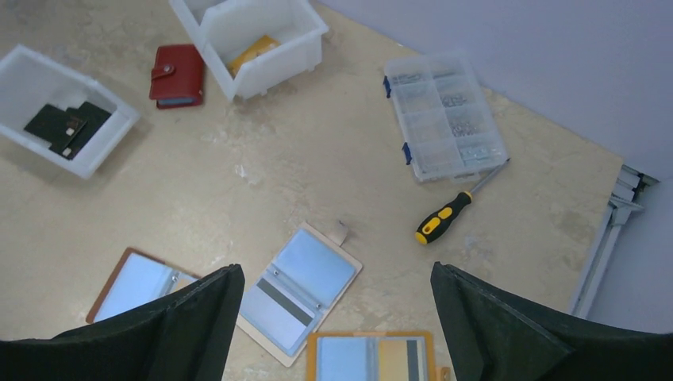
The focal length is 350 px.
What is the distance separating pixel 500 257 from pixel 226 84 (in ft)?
1.559

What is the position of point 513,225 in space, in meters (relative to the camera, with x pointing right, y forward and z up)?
(0.248, 0.499, -0.044)

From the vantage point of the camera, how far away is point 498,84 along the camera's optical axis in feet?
1.849

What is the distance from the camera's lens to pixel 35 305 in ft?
1.468

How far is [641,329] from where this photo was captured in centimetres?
40.2

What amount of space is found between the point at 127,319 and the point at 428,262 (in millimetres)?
438

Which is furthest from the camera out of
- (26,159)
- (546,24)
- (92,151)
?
(26,159)

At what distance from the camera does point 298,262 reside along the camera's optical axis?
46.7 centimetres

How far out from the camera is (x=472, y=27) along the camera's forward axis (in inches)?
20.02

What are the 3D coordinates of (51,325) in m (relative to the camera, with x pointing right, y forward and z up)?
(-0.376, 0.440, -0.167)

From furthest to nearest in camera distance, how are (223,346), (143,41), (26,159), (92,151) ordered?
(143,41) → (26,159) → (92,151) → (223,346)

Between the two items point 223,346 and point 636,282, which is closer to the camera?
point 223,346

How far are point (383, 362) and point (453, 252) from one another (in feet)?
0.574

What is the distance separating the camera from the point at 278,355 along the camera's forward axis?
1.404 feet

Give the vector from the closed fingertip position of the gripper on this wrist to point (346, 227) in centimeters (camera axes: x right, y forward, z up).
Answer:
(0.7, 34.2, -1.9)

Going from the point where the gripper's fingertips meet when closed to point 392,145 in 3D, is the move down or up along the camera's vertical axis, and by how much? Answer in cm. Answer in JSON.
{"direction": "up", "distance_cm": 10.4}

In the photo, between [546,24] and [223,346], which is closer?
[223,346]

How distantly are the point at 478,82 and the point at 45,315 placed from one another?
0.688 metres

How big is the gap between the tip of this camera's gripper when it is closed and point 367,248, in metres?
0.340

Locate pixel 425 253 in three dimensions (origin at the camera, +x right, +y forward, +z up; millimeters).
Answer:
(116, 482, -81)

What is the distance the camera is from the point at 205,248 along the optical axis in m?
0.477

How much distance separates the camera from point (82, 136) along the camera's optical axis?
52.0 cm

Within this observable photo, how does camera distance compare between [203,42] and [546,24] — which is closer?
[546,24]

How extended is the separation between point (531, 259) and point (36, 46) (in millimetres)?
873

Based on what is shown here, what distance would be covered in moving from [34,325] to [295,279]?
1.114 feet

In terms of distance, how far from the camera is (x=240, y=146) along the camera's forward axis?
532 mm

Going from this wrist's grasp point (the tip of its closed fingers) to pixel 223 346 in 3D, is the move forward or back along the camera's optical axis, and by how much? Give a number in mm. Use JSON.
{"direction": "back", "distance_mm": 30}
